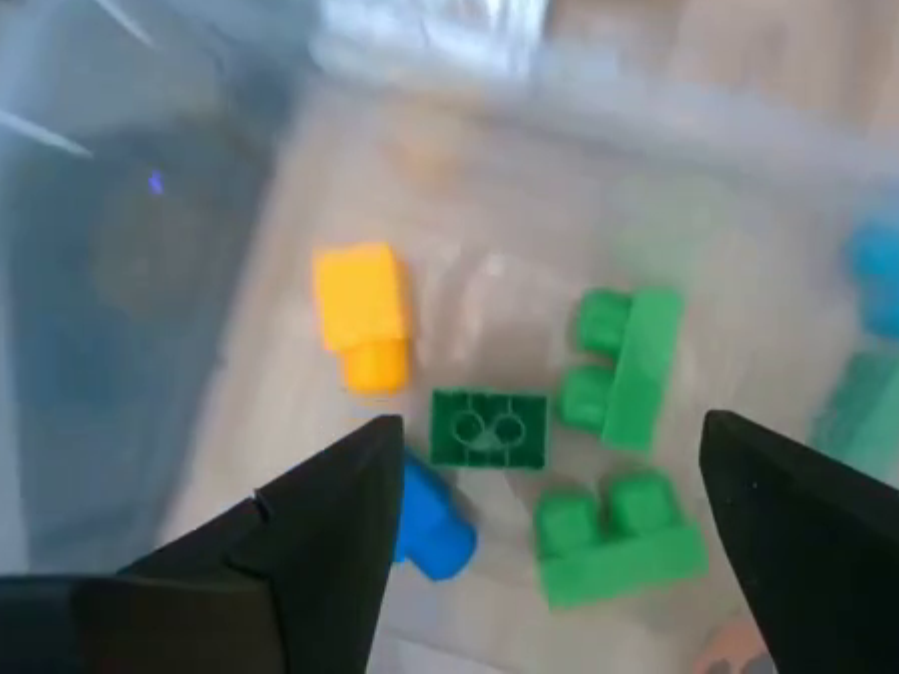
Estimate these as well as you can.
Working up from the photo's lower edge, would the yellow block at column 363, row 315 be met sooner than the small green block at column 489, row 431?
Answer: no
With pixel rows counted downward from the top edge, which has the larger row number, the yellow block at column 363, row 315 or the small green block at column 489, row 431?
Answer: the small green block
